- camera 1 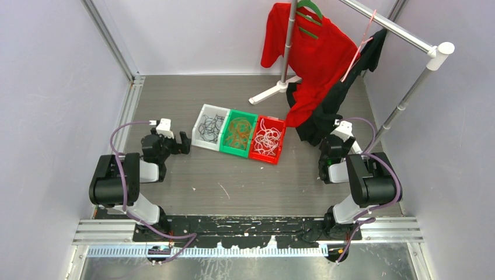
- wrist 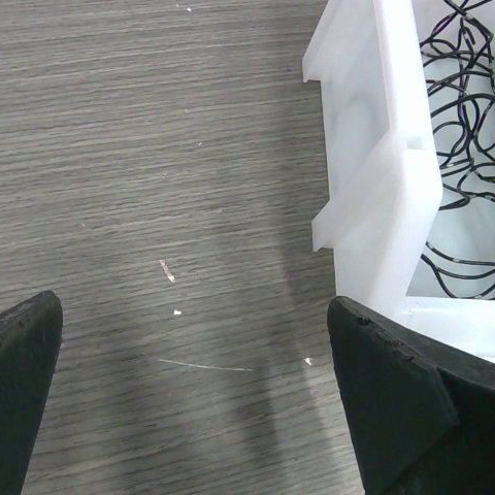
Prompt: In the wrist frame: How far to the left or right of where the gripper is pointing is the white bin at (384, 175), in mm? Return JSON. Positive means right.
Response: {"right_mm": 54}

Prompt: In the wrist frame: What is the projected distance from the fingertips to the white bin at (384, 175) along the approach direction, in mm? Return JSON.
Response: {"result_mm": 15}

